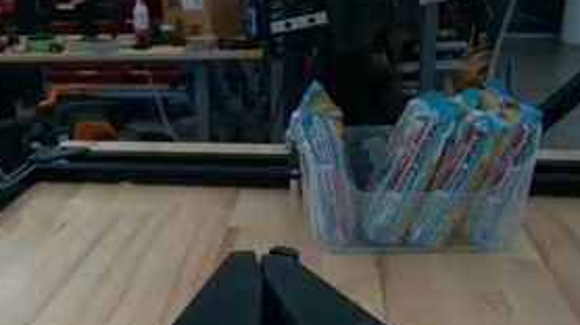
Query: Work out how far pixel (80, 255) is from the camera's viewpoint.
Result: Approximately 0.57 metres.
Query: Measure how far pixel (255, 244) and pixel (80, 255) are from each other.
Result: Approximately 0.16 metres.
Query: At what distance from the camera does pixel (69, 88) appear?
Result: Approximately 2.92 metres.
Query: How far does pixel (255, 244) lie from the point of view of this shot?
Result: Approximately 0.61 metres.
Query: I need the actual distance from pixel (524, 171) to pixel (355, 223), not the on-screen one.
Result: Approximately 0.15 metres.
